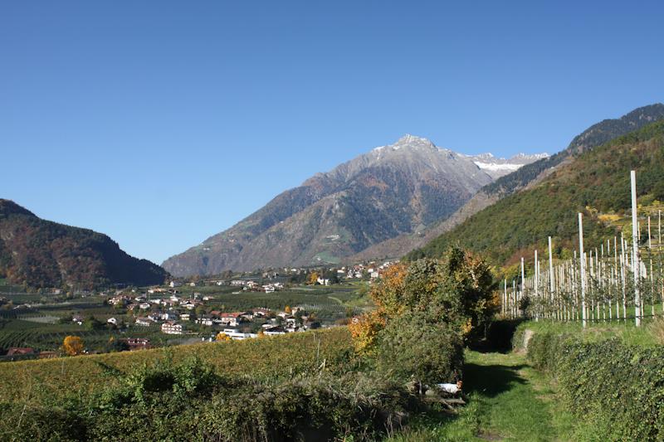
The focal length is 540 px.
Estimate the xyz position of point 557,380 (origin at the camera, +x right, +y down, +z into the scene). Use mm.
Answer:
(6542, 4626, 15742)

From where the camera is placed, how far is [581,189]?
7250 centimetres

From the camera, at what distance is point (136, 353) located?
30750 millimetres

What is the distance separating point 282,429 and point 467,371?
1245cm

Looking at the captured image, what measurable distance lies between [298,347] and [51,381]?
12466 mm

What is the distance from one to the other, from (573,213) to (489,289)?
1425 inches

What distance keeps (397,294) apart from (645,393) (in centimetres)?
2244

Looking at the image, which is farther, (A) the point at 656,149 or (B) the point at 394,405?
(A) the point at 656,149

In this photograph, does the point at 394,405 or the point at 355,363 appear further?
the point at 355,363

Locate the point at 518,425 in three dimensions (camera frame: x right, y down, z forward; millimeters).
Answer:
(4293, 4704, 12492)

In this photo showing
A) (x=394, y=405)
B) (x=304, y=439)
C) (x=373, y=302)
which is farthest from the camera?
(x=373, y=302)

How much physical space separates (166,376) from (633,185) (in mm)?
14706

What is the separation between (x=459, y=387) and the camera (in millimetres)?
15719

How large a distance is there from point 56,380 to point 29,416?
16720mm

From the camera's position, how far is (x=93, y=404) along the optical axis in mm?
9086

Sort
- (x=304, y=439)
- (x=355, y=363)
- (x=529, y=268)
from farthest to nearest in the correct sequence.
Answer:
(x=529, y=268) → (x=355, y=363) → (x=304, y=439)

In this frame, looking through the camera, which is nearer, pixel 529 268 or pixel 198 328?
pixel 529 268

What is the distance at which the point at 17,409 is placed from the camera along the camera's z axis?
8195 mm

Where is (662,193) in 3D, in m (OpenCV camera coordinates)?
(33.11, -2.74, 54.28)

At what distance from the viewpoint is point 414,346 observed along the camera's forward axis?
1625cm

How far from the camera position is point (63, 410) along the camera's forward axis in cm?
855

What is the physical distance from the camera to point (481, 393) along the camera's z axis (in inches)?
661

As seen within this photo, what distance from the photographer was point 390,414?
38.7ft
